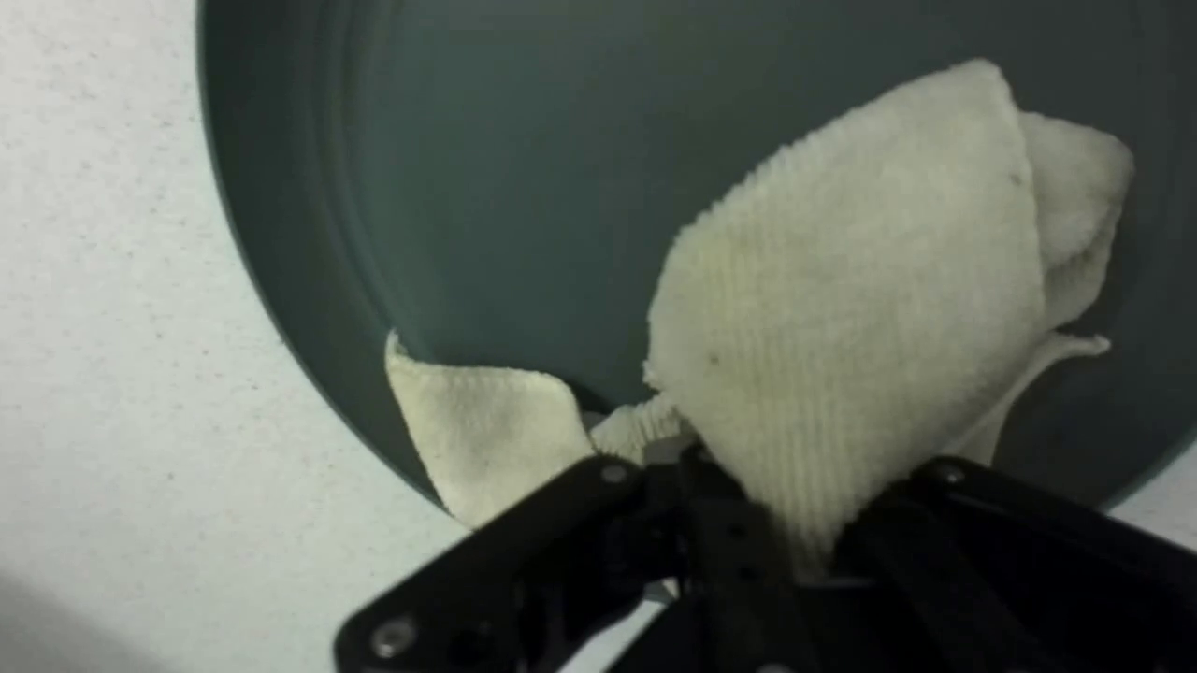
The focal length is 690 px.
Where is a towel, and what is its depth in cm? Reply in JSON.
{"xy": [874, 281], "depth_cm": 11.7}
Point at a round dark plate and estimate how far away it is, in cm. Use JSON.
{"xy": [475, 148], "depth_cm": 19.7}
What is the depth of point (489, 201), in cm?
20.3
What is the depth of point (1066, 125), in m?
0.139
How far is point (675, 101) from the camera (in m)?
0.179
